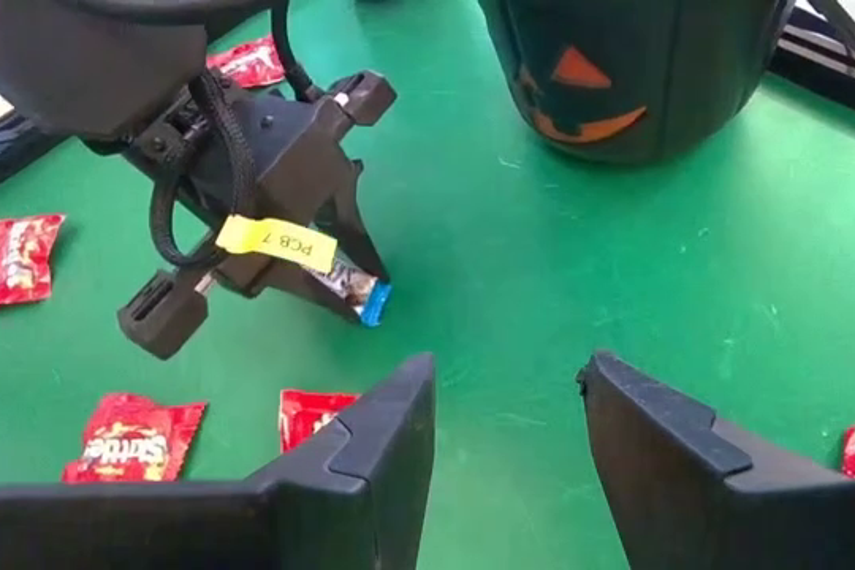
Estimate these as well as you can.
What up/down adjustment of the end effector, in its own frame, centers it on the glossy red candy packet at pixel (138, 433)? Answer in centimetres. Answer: Down: 13.4 cm.
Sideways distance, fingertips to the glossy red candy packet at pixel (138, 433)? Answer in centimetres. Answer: Left: 20.6 cm.
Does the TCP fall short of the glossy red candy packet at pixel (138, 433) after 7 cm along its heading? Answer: Yep.
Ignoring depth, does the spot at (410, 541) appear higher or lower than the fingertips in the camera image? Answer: Lower.
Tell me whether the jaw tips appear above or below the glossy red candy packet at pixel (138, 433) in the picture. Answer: Above.
